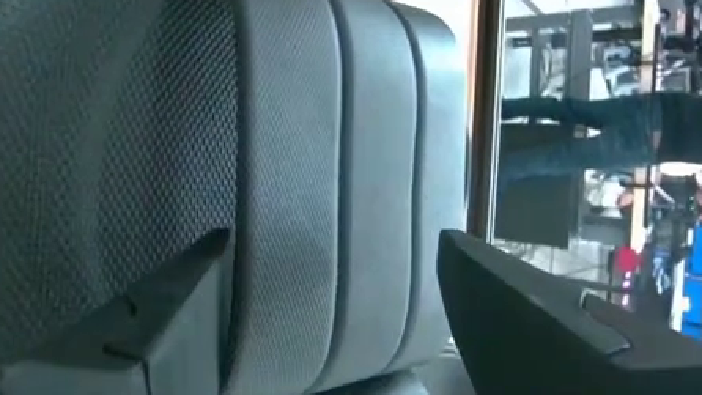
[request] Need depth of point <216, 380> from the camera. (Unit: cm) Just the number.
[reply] 8.9
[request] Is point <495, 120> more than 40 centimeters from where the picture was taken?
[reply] Yes
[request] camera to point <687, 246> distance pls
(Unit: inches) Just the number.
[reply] 122.2
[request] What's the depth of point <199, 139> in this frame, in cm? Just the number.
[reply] 10.4
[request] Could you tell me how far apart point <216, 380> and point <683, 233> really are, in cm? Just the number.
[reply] 354.7
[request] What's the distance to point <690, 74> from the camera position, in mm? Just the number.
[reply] 2921
